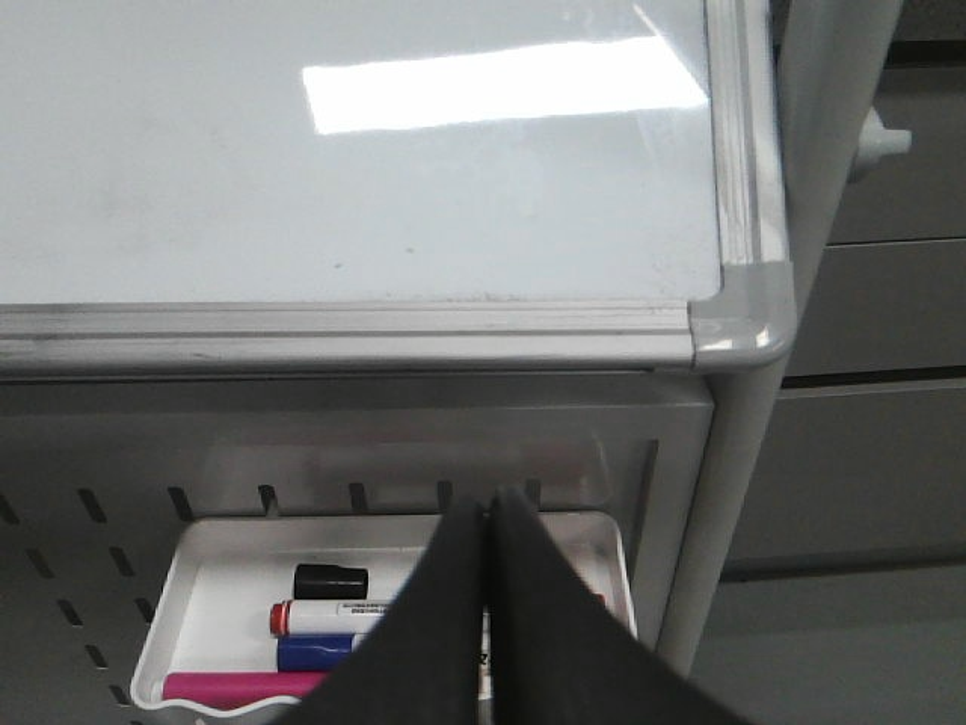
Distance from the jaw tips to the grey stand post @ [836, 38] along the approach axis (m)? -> Still 0.119 meters.
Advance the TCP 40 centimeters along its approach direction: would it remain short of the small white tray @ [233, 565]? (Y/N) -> N
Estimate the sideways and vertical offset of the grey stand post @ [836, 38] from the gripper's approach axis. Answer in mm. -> Move the gripper 96 millimeters right and 78 millimeters up.
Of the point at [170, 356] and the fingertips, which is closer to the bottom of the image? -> The fingertips are nearer the bottom of the image than the point at [170, 356].
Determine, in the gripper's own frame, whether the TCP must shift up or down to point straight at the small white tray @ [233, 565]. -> It's down.
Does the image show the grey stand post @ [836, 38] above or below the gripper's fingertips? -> The grey stand post @ [836, 38] appears above the gripper's fingertips in the image.
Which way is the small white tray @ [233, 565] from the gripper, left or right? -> The small white tray @ [233, 565]? left.
